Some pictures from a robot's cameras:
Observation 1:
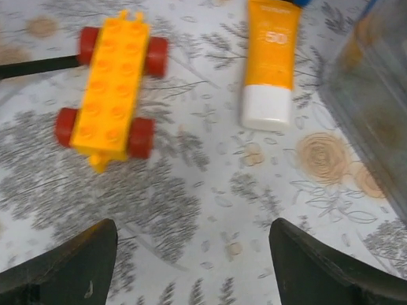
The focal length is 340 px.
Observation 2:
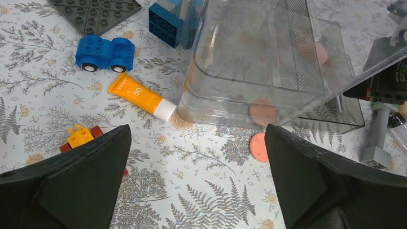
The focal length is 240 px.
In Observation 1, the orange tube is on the right.
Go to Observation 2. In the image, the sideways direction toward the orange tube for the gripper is left.
